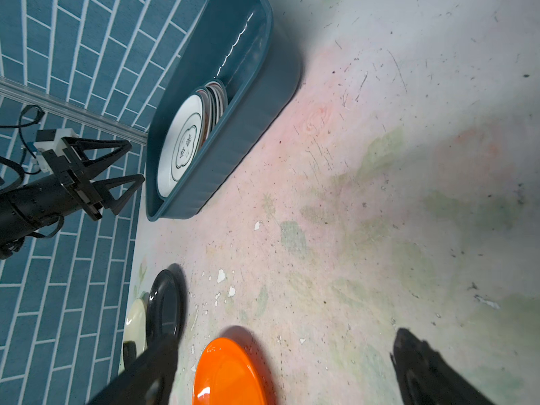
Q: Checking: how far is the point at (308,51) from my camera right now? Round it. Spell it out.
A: twenty-nine centimetres
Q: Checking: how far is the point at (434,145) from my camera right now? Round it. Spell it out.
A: seventeen centimetres
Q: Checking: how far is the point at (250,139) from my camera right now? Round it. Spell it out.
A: thirty-two centimetres
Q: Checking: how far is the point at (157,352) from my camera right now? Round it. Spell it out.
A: eight centimetres
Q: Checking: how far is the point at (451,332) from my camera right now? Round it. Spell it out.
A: fourteen centimetres
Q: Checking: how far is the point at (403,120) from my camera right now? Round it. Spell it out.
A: nineteen centimetres
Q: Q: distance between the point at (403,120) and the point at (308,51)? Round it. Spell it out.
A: seventeen centimetres
